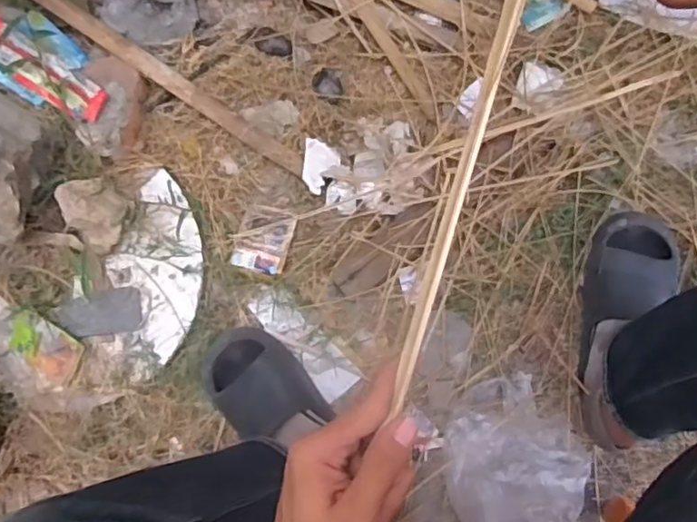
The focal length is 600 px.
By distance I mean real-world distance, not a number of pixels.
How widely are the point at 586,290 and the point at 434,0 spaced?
17.62 inches

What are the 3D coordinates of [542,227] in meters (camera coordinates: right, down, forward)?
(0.263, -0.045, 0.794)

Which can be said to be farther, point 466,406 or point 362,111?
point 362,111

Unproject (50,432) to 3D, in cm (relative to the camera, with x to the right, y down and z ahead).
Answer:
(-40.2, 23.8, 87.7)

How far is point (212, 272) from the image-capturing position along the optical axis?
2.853ft

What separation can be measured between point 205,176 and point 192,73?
0.475 ft

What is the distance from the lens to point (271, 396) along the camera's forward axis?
0.790 meters

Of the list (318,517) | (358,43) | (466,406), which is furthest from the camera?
(358,43)

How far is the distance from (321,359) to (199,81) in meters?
0.421

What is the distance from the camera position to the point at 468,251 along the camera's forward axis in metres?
0.802

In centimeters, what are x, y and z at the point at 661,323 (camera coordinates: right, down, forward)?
(32.3, 6.4, 58.1)

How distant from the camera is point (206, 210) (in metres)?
0.877

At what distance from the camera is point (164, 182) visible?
891mm

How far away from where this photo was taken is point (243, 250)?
0.867m

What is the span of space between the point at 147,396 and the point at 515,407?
0.499 metres

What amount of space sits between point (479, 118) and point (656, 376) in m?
0.391

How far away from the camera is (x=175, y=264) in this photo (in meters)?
0.875

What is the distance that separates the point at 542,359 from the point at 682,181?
0.307m

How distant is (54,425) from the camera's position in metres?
0.879

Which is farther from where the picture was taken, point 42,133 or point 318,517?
point 42,133

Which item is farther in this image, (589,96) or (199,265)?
(199,265)

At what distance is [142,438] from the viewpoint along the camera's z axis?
860 mm

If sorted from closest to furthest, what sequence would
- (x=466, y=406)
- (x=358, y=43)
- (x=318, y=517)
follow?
(x=318, y=517)
(x=466, y=406)
(x=358, y=43)
